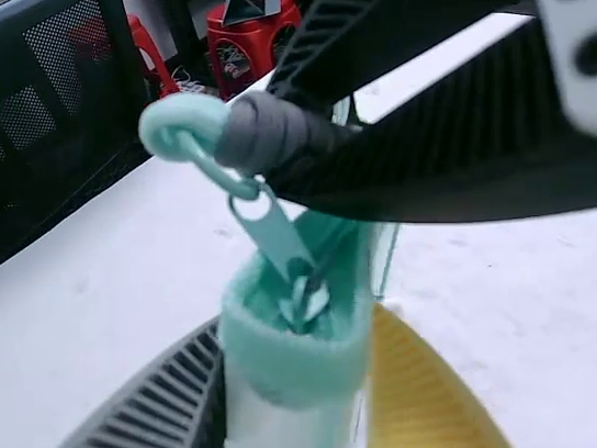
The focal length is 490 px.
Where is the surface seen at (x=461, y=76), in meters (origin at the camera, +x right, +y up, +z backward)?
(0.030, 0.027, -0.093)

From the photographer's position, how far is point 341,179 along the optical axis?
108 mm

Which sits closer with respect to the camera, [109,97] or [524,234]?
[524,234]

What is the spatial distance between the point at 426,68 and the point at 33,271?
47.4 cm

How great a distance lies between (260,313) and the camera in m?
0.111

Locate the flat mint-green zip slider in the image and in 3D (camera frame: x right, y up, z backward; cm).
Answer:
(278, 235), at (-0.5, -0.3, -11.4)

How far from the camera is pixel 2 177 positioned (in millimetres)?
540

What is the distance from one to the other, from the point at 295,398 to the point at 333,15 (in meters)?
0.090

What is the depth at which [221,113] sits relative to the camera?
11.8 cm

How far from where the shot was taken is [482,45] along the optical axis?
0.599m

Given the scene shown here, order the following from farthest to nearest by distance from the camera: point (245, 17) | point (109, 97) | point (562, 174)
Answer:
point (245, 17) > point (109, 97) > point (562, 174)

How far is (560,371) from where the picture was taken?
30.0 cm

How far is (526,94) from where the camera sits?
0.265 feet

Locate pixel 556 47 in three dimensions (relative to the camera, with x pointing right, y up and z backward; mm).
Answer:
(37, 25, -73)

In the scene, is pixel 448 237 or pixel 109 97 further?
pixel 109 97

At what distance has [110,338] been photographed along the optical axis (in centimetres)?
38.5

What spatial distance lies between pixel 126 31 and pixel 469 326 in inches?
19.69

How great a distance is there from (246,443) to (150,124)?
77 mm
